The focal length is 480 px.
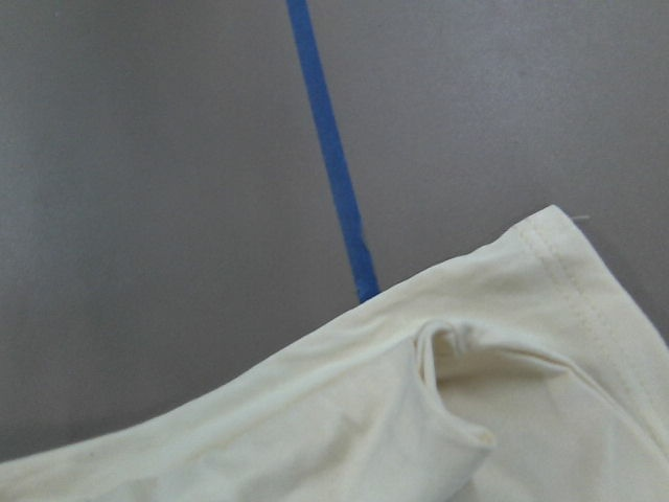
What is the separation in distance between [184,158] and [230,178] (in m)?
0.028

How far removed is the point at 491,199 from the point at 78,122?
21.7 cm

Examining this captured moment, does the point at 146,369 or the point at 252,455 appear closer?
the point at 252,455

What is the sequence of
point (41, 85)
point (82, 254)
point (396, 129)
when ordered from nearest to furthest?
1. point (396, 129)
2. point (82, 254)
3. point (41, 85)

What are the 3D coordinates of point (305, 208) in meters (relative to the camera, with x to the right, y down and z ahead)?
(-0.014, -0.019, 0.224)

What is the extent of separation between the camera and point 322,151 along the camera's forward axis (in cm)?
22.8

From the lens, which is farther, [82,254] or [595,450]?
[82,254]

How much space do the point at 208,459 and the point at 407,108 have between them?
6.95 inches

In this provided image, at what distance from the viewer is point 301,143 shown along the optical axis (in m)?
0.231

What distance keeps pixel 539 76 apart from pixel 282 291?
149mm

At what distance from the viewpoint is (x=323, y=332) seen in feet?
0.688

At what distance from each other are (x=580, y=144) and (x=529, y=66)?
0.043 metres

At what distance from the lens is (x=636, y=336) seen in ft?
0.590

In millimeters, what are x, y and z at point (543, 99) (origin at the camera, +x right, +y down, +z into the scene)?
(91, -65, 211)

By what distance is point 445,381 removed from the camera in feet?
0.617

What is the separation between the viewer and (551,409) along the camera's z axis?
0.582ft

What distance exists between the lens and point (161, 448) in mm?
207

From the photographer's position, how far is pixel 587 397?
0.174m

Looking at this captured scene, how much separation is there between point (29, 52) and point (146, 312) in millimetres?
172

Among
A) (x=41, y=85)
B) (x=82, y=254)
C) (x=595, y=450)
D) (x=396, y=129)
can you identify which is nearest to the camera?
(x=595, y=450)

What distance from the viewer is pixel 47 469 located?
212 millimetres

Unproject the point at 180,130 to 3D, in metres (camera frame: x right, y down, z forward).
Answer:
(-0.079, -0.061, 0.246)

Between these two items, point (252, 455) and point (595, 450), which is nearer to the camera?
point (595, 450)
